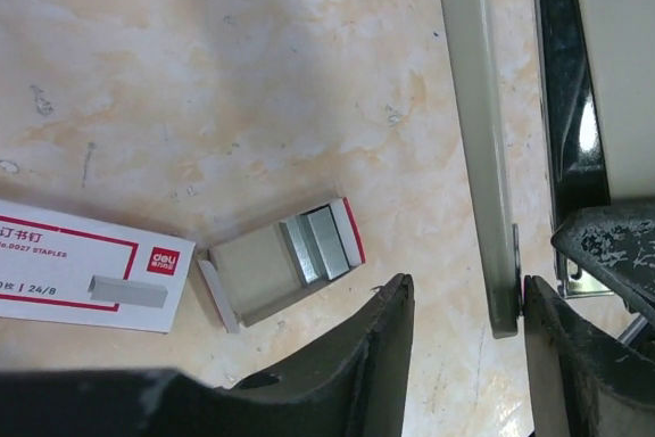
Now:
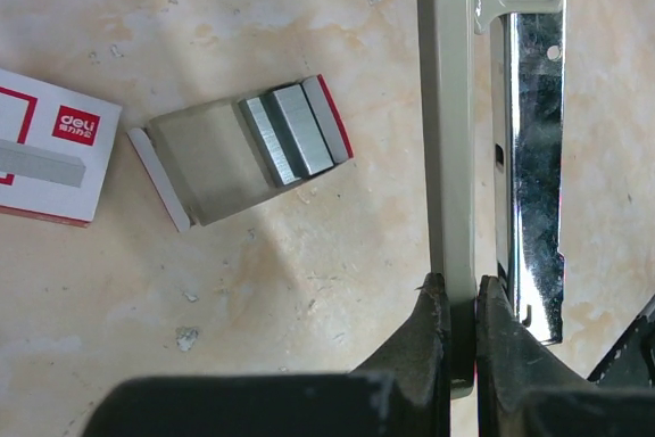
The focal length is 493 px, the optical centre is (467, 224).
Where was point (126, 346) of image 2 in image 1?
hidden
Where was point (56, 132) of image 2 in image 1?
[149, 268]
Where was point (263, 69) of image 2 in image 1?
[300, 192]
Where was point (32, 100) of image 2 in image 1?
[134, 246]
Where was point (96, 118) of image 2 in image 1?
[177, 254]
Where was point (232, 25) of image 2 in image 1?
[279, 158]
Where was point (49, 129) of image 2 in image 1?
[144, 266]
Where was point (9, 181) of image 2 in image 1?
[116, 308]
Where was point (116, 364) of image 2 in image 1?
hidden
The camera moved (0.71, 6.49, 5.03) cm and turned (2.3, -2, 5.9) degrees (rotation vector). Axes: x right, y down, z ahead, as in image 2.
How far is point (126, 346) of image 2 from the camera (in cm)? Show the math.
Same point in image 1: hidden, so can't triangulate
Estimated depth ≈ 16.4 cm
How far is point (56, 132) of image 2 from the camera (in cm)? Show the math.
Same point in image 1: (149, 268)
Lens distortion: too large to triangulate
Estimated depth ≈ 14.5 cm
